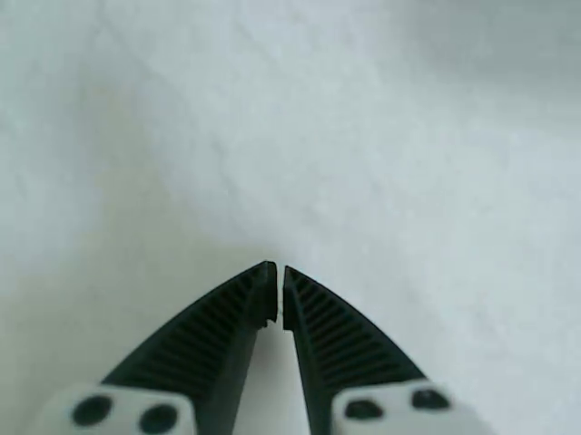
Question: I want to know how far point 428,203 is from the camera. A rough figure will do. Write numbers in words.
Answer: Fourteen centimetres

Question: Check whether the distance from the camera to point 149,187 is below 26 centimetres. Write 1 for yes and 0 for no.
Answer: 1

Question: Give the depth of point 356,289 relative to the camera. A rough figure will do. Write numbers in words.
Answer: Thirteen centimetres

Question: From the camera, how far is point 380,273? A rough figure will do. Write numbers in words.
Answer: Thirteen centimetres

